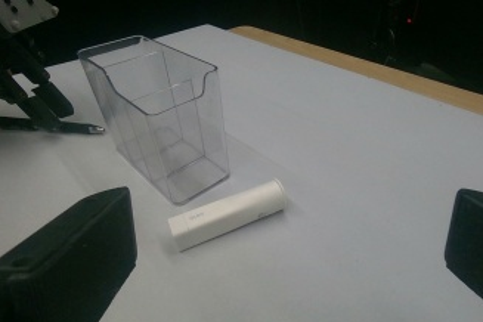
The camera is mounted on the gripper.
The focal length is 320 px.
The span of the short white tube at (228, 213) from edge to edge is 1.0 in.
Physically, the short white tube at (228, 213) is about 3.6 in in length.
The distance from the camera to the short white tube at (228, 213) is 9.2 in.
